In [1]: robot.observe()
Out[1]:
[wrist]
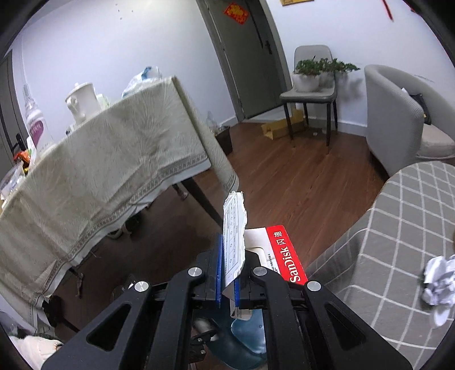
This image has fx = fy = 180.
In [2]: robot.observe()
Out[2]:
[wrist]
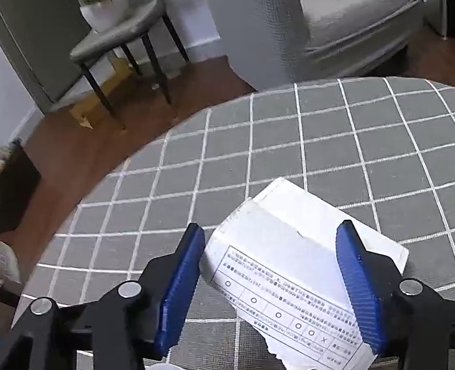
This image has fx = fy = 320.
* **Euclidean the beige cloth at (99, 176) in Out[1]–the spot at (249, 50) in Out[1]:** 246.2 centimetres
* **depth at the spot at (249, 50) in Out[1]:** 178.4 centimetres
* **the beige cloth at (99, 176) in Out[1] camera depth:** 34.0 centimetres
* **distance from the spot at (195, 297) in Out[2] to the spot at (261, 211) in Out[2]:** 8.5 centimetres
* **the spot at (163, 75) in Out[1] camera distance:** 138.4 centimetres
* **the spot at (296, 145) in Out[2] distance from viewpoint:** 23.1 centimetres
